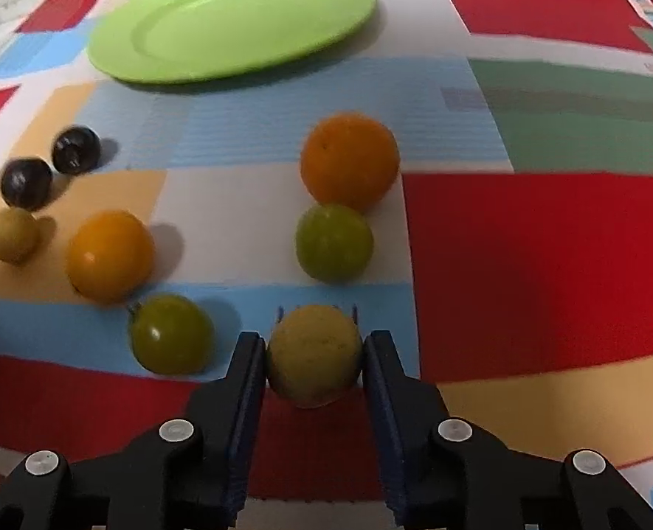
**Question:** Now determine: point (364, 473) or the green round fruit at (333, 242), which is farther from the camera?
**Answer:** green round fruit at (333, 242)

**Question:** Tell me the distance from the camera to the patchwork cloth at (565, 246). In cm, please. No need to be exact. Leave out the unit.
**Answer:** 17

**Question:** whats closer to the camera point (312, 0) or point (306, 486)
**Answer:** point (306, 486)

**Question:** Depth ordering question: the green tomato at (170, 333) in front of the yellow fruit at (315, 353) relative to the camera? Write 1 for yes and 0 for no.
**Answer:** 0

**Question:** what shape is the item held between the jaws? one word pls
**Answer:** round

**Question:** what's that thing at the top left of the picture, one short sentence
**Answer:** It's a bright green plate.

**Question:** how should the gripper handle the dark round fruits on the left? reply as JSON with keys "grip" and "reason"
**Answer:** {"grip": "gentle, low force", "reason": "they look small and could get squashed or roll away"}

